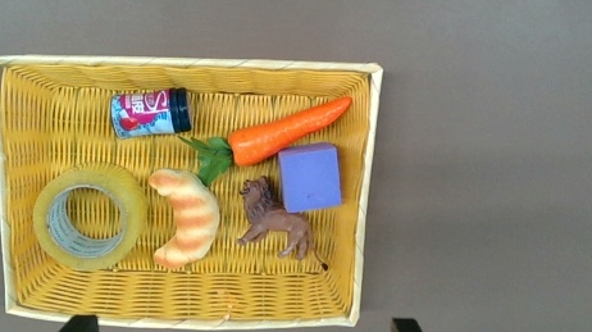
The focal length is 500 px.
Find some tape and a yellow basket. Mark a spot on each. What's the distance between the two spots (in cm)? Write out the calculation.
Tape: pixel (83, 253), depth ≈ 54.1 cm
Yellow basket: pixel (50, 99), depth ≈ 54.5 cm
Gap in the image plane ≈ 17.3 cm
Depth gap = 54.5 - 54.1 = 0.4 cm
Straight-line distance = sqrt(gap in the image plane^2 + depth gap^2) = sqrt(17.3^2 + 0.4^2) = 17.3 cm
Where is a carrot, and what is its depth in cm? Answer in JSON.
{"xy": [251, 144], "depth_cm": 53.0}
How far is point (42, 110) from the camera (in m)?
0.54
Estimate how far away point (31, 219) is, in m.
0.53
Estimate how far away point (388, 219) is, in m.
0.59
